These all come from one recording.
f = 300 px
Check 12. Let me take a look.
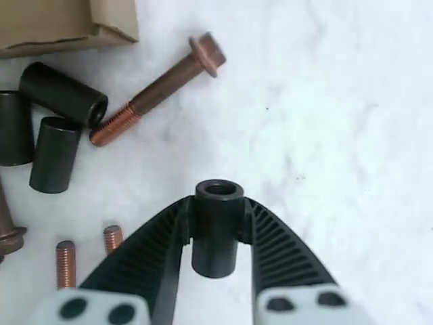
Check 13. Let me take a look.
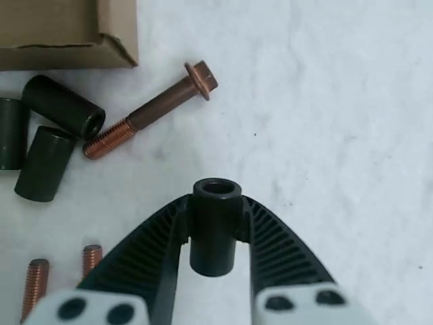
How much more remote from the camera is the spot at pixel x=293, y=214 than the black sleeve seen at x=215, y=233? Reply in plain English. The depth of the spot at pixel x=293, y=214 minus the depth of the black sleeve seen at x=215, y=233 comes out to 0.038 m.
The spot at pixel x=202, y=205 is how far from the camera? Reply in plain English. The spot at pixel x=202, y=205 has a depth from the camera of 0.119 m.
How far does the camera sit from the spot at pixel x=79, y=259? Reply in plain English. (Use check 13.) The estimated depth of the spot at pixel x=79, y=259 from the camera is 0.160 m.
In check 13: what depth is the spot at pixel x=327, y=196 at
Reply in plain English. The camera sees the spot at pixel x=327, y=196 at a depth of 0.158 m.
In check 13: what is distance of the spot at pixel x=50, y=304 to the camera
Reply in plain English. Judging by eye, the spot at pixel x=50, y=304 is 0.073 m from the camera.
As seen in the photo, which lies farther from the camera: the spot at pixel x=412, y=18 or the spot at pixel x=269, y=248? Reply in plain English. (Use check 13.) When the spot at pixel x=412, y=18 and the spot at pixel x=269, y=248 are compared by camera distance, the farther is the spot at pixel x=412, y=18.
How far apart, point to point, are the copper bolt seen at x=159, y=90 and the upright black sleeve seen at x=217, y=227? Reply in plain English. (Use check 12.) A straight line from the copper bolt seen at x=159, y=90 to the upright black sleeve seen at x=217, y=227 would be 0.065 m long.
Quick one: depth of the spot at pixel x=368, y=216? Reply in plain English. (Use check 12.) The distance from the camera to the spot at pixel x=368, y=216 is 0.155 m.
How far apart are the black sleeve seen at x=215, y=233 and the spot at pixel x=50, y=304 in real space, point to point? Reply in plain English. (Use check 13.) Between the black sleeve seen at x=215, y=233 and the spot at pixel x=50, y=304, the distance is 0.061 m.
